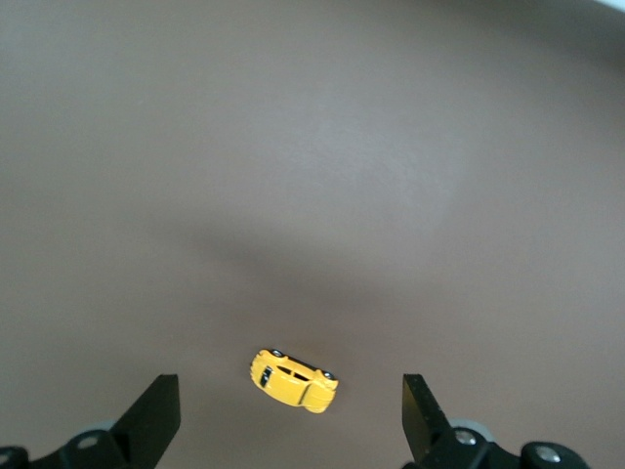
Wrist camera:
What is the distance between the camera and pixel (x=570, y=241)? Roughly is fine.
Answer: 0.44 m
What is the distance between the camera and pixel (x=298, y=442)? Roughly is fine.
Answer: 0.48 m
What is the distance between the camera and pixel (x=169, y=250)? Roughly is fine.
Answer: 0.46 m
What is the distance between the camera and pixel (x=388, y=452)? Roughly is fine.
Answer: 0.48 m
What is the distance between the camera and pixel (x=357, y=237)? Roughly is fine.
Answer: 0.45 m
